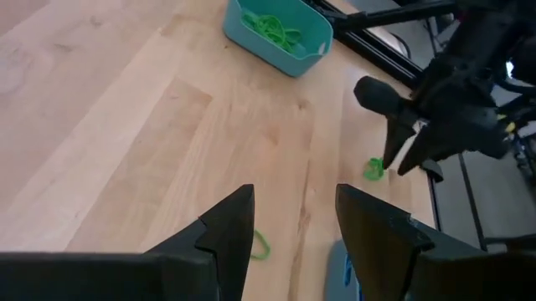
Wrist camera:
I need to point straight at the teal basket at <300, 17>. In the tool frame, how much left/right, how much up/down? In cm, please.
right: 3.5 cm, up: 11.0 cm

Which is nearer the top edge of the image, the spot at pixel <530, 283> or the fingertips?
the fingertips

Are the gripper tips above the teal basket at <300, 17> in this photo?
no

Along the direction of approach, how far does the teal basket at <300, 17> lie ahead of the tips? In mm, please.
371 mm

